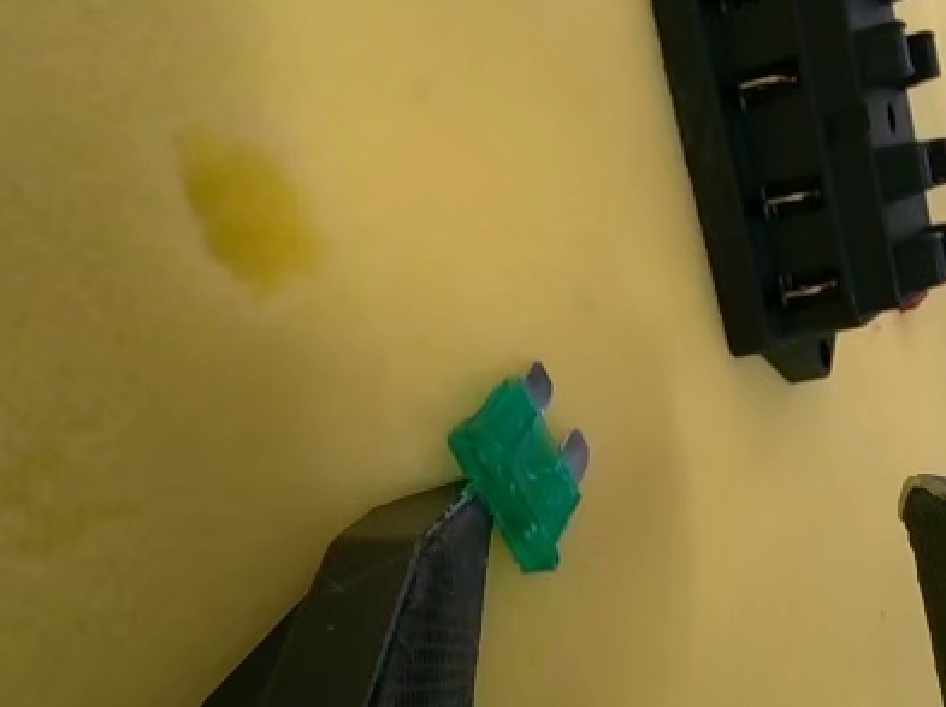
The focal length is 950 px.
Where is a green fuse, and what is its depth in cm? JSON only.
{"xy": [516, 482], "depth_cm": 9.3}
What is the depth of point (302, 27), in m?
0.087
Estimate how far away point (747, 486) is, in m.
0.161
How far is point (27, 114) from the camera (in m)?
0.066
